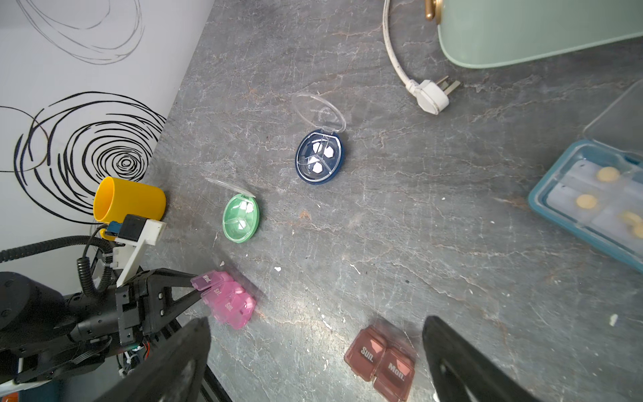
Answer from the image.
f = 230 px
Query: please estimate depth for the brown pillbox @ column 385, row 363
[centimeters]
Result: ~20.9 cm
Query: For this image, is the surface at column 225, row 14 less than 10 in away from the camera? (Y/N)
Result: N
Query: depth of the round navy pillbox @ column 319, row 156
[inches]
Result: ~12.2 in
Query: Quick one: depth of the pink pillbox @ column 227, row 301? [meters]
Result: ~0.333 m
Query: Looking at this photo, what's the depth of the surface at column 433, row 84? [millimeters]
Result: ~237 mm
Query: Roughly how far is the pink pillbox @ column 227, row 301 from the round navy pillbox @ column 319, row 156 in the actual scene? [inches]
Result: ~9.4 in
